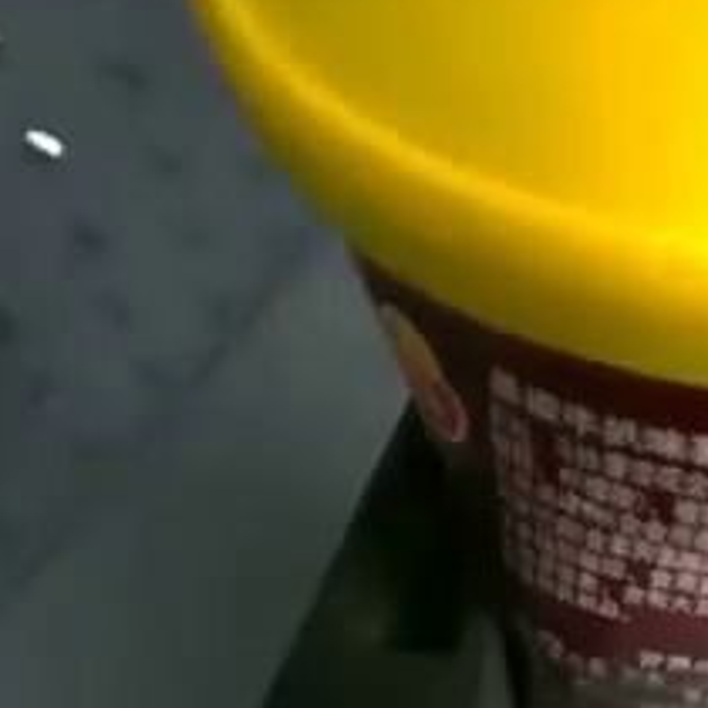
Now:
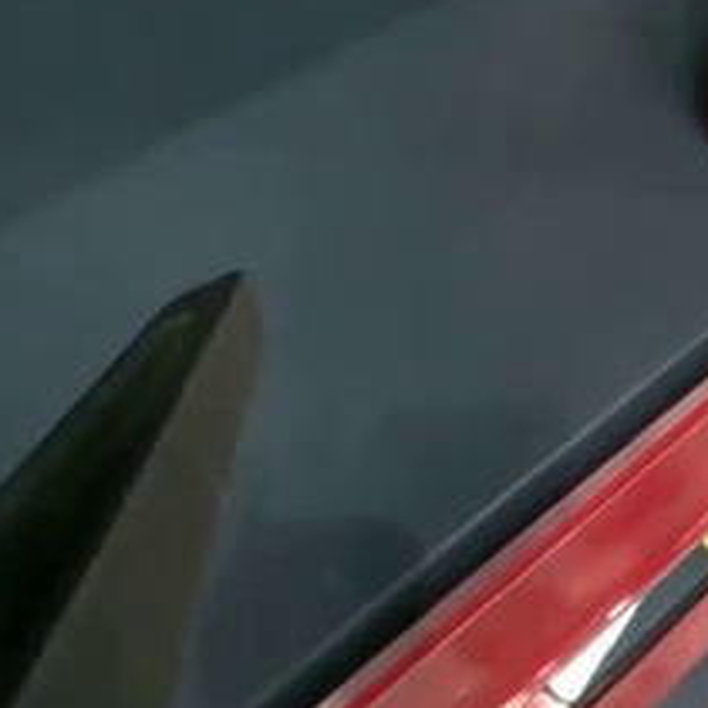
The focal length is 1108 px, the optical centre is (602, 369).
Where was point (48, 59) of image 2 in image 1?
out of view
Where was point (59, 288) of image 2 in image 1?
out of view
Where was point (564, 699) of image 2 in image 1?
out of view
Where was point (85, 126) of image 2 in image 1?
out of view
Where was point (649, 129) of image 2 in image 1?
out of view
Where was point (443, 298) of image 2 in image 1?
out of view
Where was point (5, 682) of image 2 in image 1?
on the gripper
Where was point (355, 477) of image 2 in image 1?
out of view
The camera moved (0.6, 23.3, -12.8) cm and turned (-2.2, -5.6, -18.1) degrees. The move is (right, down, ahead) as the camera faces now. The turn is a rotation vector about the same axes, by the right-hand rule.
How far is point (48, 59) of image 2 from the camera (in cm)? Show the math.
Same point in image 1: out of view, so can't triangulate
Depth by eye ≈ 29.1 cm
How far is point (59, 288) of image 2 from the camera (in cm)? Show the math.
Same point in image 1: out of view, so can't triangulate
Depth by eye ≈ 25.6 cm
